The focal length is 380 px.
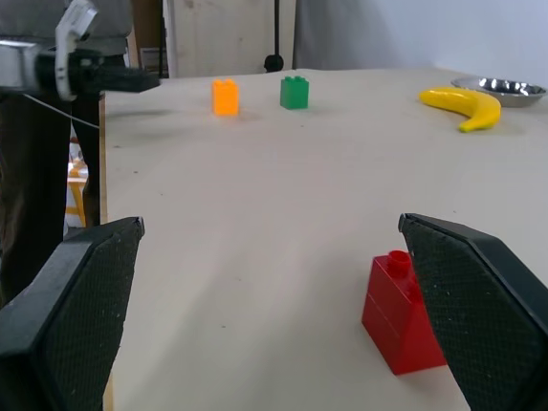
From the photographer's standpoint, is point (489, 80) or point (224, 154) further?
point (489, 80)

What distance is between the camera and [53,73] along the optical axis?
1.344 feet

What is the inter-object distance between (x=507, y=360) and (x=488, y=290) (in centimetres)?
1.2

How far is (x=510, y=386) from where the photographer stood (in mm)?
65

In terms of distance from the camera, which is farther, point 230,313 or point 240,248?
point 240,248

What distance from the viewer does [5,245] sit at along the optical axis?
952 mm

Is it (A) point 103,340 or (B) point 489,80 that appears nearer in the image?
(A) point 103,340

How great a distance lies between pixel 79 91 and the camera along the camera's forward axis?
1.377ft

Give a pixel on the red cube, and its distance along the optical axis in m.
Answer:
[403,315], 0.148 m

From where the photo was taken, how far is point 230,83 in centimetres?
49.2

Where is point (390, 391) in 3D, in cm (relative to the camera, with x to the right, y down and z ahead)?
(4.5, 7.2, 14.8)

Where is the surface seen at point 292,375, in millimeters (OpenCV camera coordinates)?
(7, 69, 154)

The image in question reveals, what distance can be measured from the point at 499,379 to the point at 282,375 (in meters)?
0.101

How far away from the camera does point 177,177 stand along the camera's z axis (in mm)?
322

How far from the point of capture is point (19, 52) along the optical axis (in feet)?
1.299

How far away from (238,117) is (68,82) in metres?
0.205

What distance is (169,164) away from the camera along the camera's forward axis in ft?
1.133

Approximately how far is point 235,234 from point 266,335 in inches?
3.37
